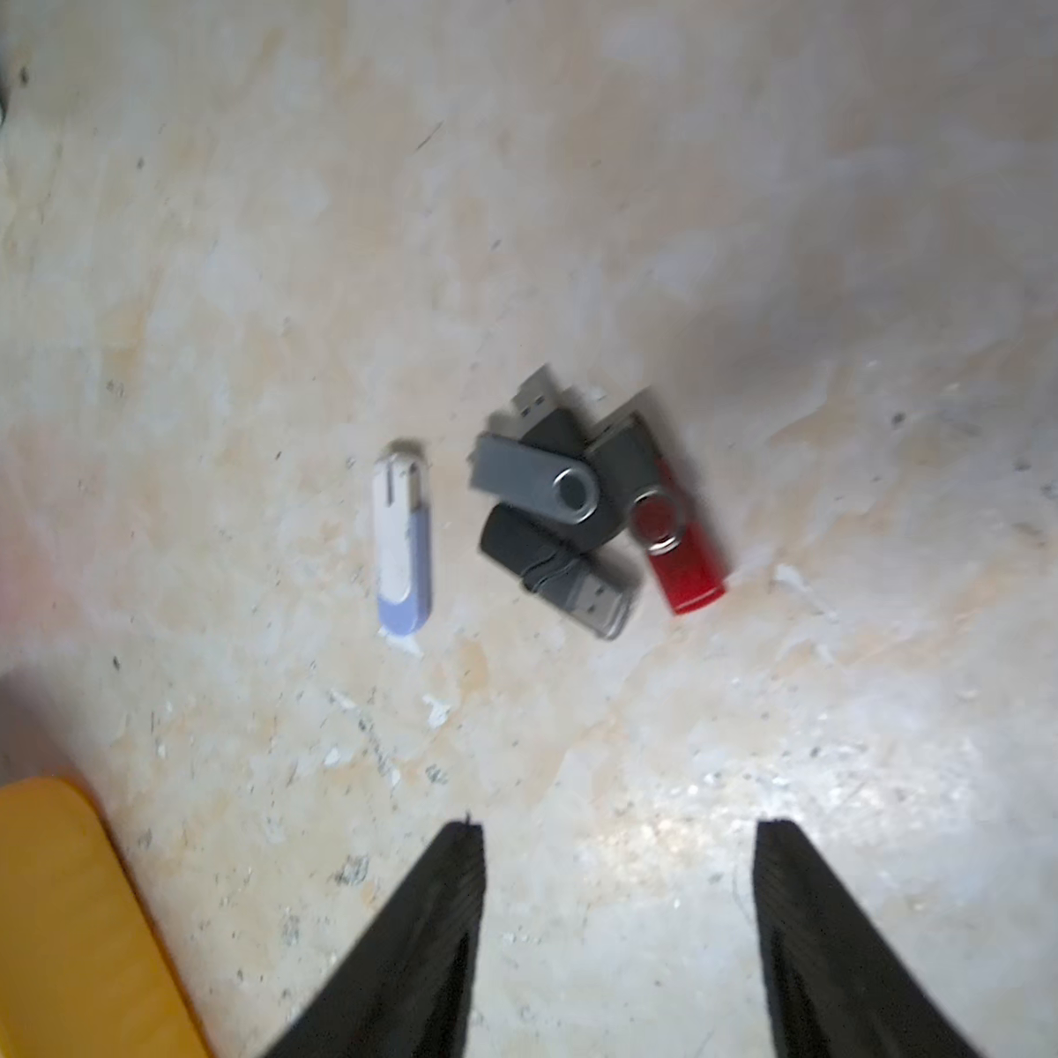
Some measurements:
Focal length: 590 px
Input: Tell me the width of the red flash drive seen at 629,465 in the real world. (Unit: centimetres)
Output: approximately 1.8 cm
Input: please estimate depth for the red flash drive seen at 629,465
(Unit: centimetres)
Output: approximately 16.7 cm
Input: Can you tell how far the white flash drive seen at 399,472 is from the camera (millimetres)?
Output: approximately 200 mm
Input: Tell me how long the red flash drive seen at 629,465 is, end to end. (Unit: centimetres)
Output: approximately 5.5 cm
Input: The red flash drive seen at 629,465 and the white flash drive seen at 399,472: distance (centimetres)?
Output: approximately 8.2 cm
